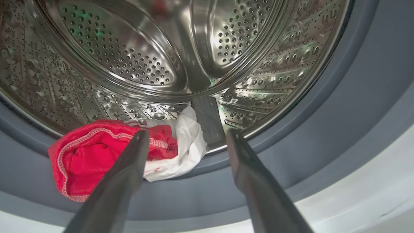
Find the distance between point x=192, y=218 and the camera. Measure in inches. 7.8 inches
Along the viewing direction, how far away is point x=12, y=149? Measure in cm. 16.4 centimeters
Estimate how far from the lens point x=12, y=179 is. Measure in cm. 15.6 centimeters
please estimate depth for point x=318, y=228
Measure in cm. 21.6 centimeters
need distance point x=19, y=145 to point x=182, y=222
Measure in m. 0.178 meters
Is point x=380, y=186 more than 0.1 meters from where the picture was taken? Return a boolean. true
